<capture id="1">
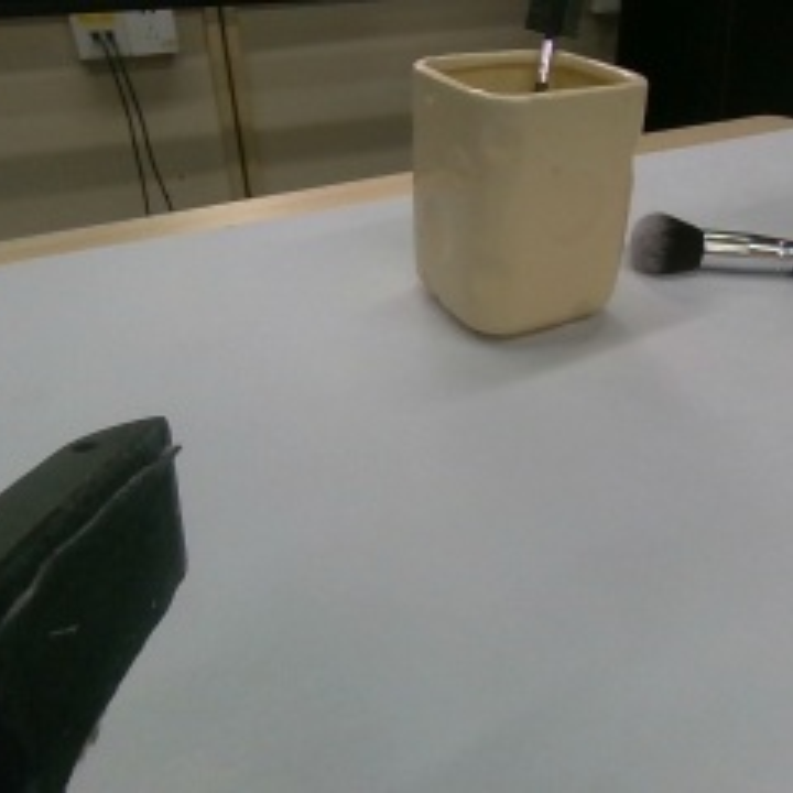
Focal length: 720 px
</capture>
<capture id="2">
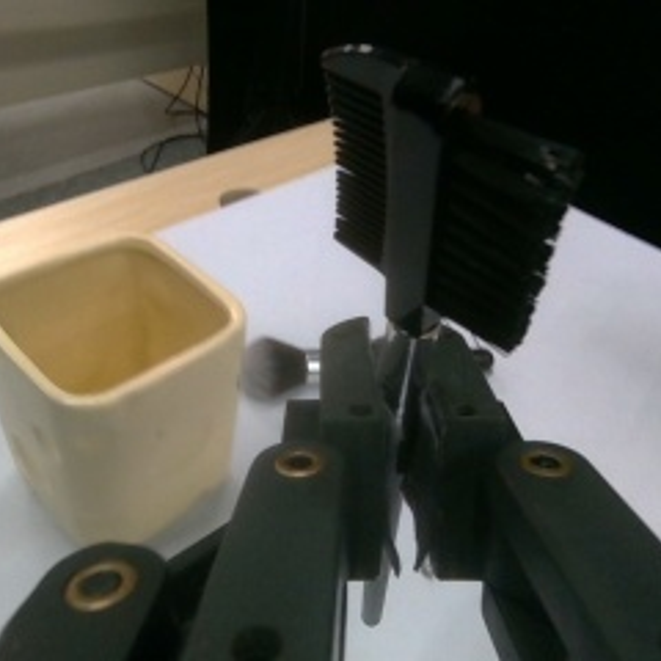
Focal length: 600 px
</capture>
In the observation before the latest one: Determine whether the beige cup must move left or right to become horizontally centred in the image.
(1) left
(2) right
1
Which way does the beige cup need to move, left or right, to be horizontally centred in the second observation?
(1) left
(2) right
2
